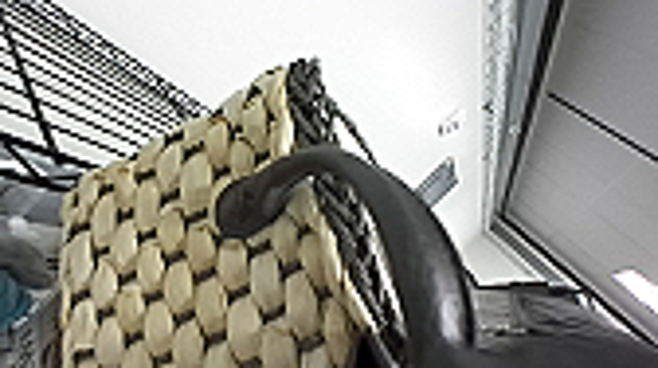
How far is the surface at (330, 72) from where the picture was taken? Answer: 895 mm
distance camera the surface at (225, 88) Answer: 742 mm
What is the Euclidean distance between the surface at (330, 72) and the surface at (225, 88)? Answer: 286 mm
